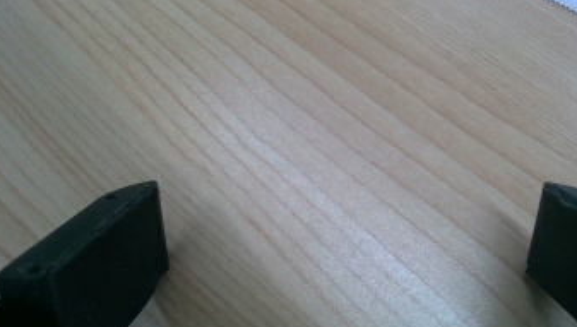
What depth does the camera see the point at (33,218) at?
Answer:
10.8cm, roughly.
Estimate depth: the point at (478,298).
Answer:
9.0cm from the camera.
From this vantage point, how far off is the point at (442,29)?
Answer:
13.2cm, roughly.
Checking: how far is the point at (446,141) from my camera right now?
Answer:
Maybe 11.1cm.
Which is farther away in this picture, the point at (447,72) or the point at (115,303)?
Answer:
The point at (447,72) is deeper.
